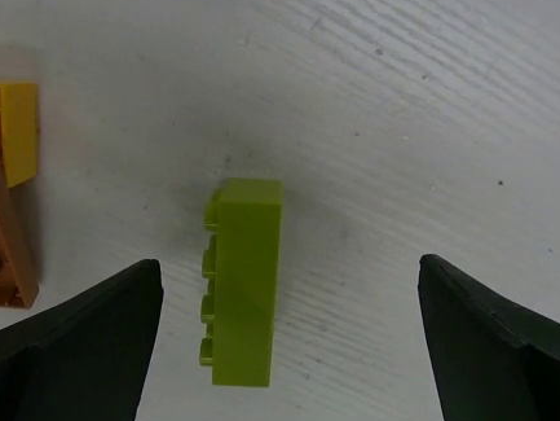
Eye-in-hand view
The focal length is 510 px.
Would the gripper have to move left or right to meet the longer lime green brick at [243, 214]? Left.
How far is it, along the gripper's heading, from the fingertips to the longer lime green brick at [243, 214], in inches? About 0.6 in.
